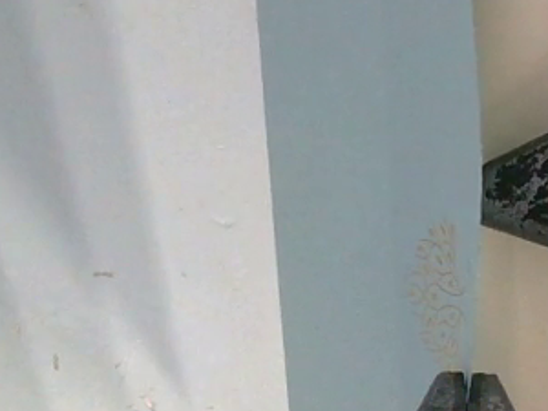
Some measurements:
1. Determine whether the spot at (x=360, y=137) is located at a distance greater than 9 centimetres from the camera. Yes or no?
Yes.
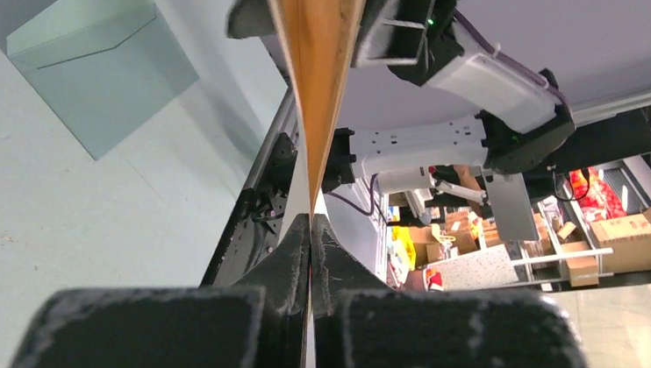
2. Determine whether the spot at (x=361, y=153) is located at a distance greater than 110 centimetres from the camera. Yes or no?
No.
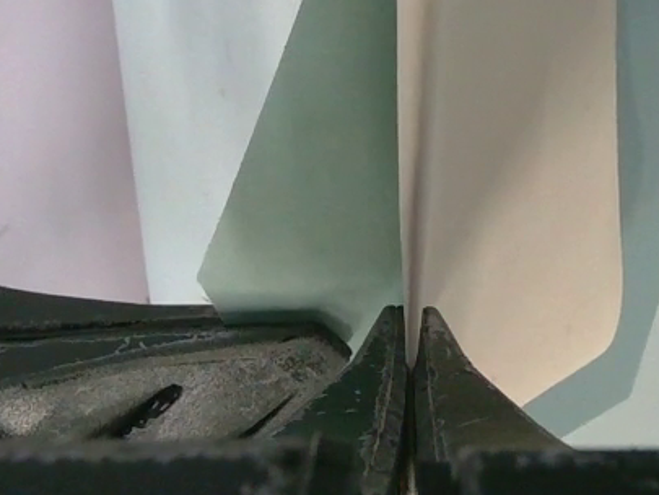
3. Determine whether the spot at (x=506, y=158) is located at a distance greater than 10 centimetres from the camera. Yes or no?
Yes.
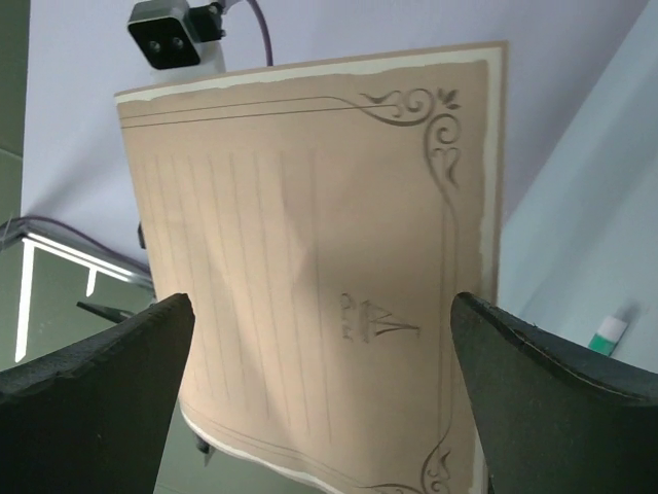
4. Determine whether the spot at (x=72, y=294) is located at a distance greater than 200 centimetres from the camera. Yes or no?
No.
